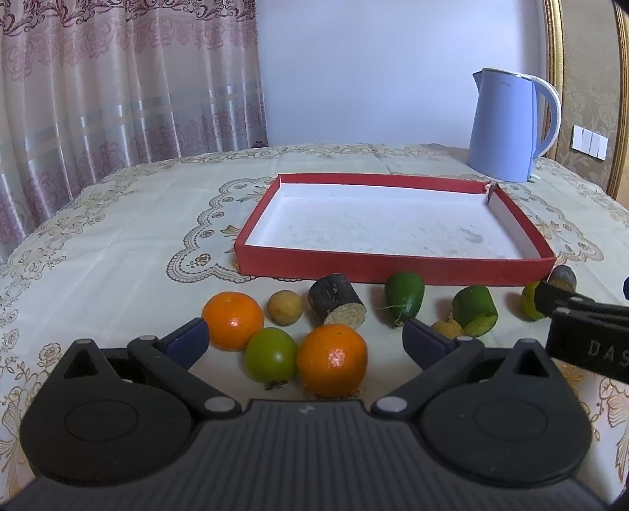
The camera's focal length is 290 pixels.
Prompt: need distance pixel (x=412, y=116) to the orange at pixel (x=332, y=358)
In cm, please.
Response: About 116.3cm.

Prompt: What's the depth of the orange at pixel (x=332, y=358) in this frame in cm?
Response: About 14.6cm.

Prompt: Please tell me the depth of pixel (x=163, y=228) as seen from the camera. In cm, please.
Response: About 35.9cm.

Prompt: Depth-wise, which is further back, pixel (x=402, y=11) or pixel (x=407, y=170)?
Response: Pixel (x=402, y=11).

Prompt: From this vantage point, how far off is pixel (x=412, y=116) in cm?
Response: About 105.4cm.

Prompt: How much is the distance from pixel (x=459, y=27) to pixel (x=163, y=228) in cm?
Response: About 118.0cm.

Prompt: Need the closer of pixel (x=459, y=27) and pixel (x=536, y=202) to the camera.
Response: Pixel (x=536, y=202).

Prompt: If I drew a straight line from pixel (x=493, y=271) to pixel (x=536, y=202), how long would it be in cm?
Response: About 31.3cm.

